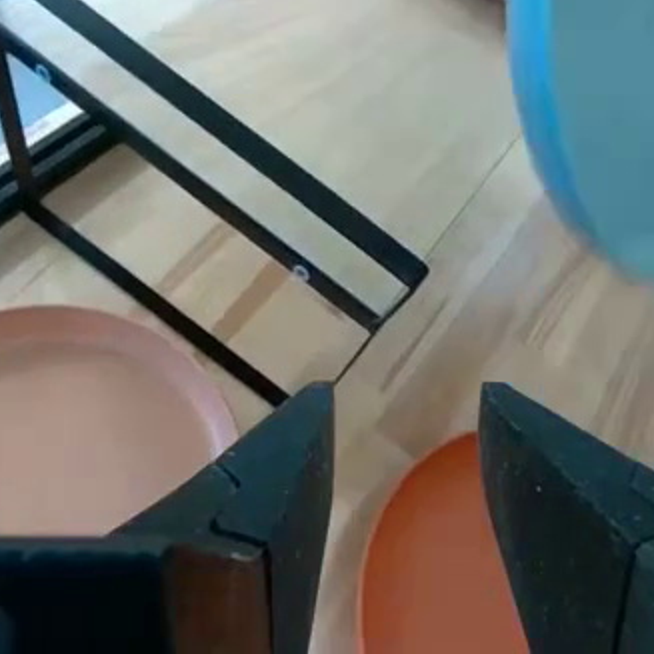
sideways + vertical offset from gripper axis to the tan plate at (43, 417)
16.9 cm left, 11.1 cm down
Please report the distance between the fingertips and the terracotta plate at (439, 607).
roughly 26.4 cm
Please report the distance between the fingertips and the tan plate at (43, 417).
roughly 27.6 cm
